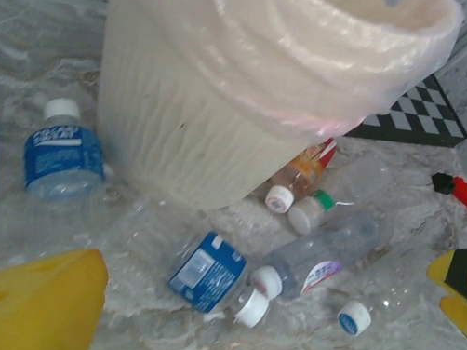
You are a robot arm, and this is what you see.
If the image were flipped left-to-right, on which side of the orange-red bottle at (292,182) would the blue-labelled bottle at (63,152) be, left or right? right
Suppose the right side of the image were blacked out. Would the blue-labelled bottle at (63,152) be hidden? no
